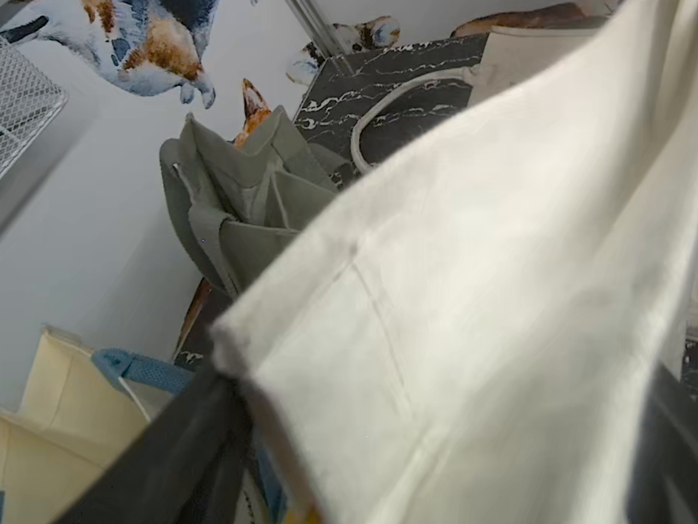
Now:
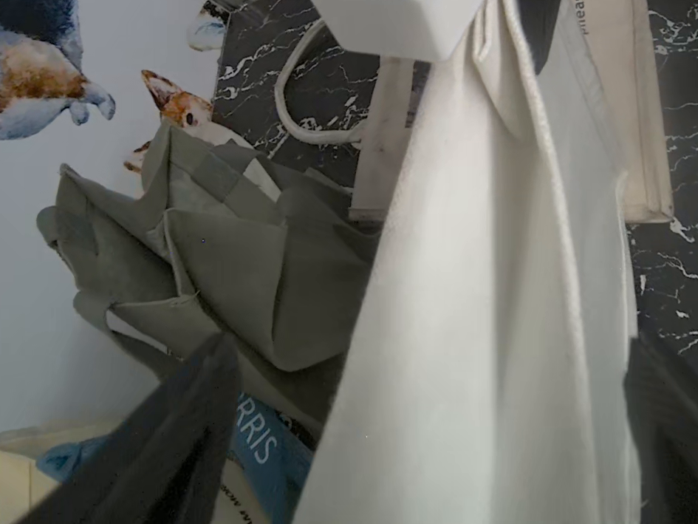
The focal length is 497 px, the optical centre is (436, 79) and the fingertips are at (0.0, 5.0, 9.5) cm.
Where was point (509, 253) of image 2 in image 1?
[639, 161]
